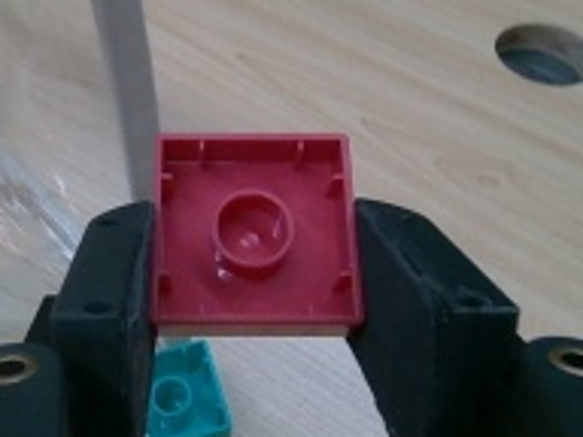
The square red plastic block at (253, 235) nearer to the lens than the spot at pixel (551, 396)? Write 1 for yes and 0 for no.
0
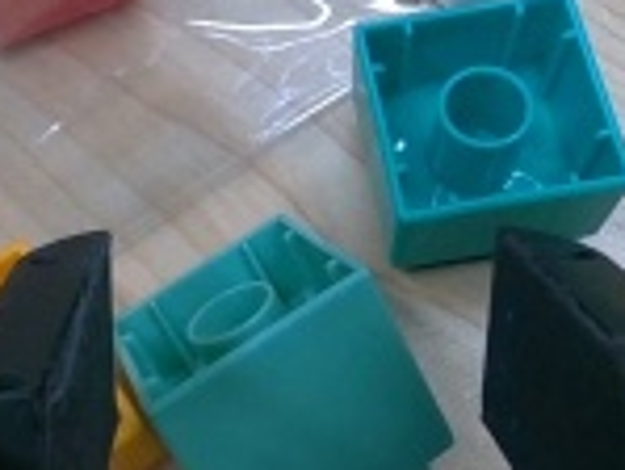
The teal block at (291, 396) nearer to the lens than the spot at pixel (618, 102)? Write 1 for yes and 0 for no.
1
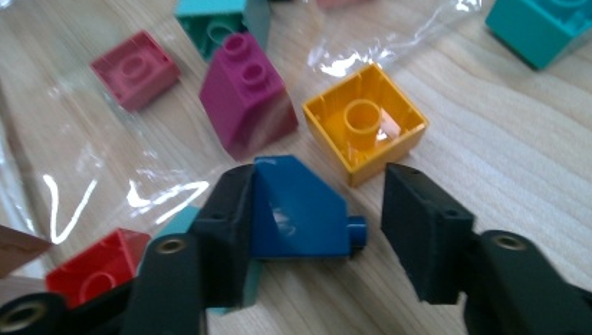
The spot at pixel (155, 65) nearer to the lens than the upturned yellow brick at (365, 122)? Write 1 for yes and 0 for no.
0
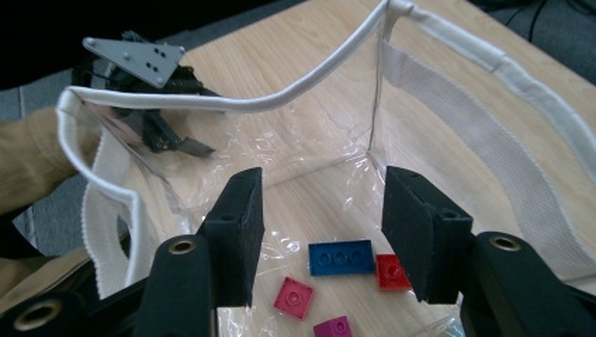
The blue brick at (340, 257) nearer to the lens than the spot at pixel (308, 45)? Write 1 for yes and 0 for no.
1
